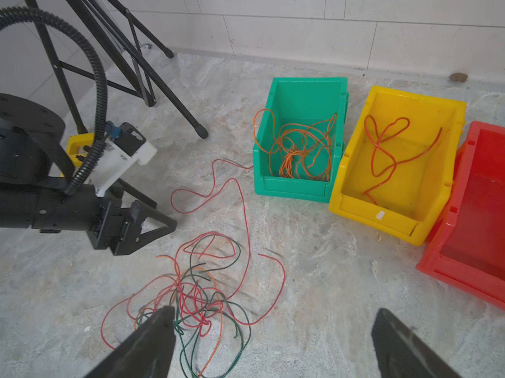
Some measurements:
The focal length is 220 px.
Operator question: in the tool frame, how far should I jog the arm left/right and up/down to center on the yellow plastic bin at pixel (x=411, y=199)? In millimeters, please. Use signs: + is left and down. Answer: (-204, 72)
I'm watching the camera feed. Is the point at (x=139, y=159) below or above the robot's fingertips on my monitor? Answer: above
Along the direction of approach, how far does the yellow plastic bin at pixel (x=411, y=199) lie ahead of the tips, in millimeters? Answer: 228
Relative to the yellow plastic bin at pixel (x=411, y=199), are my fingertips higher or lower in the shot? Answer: lower
